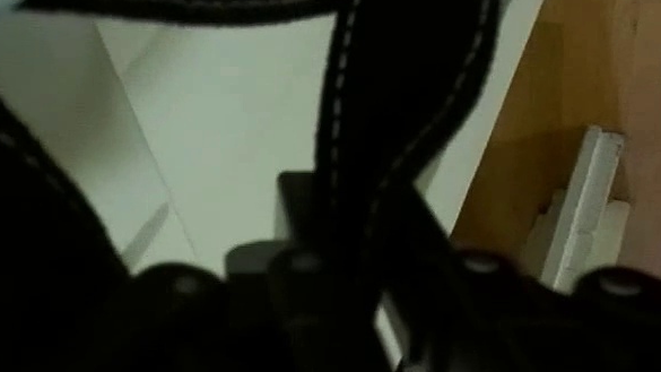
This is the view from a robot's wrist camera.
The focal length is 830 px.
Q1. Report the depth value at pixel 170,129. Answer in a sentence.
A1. The photo places pixel 170,129 at a depth of 26 cm.

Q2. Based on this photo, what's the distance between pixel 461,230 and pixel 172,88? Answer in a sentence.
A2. Measured point to point, pixel 461,230 and pixel 172,88 are 190 cm apart.

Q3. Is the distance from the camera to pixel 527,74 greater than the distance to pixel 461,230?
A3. no

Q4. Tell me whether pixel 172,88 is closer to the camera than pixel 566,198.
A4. yes

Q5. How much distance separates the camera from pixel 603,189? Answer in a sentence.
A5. The photo places pixel 603,189 at a depth of 166 cm.

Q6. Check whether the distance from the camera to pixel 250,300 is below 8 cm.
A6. no

